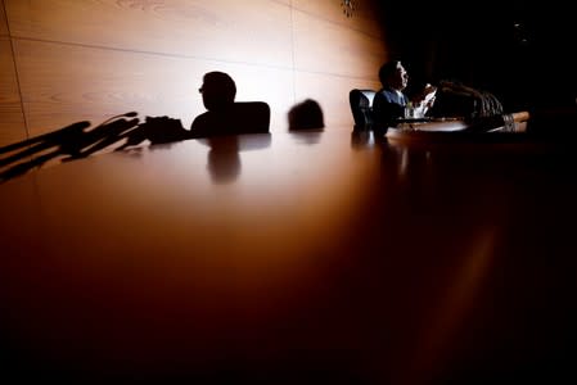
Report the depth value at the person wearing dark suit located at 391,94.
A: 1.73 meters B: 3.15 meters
B
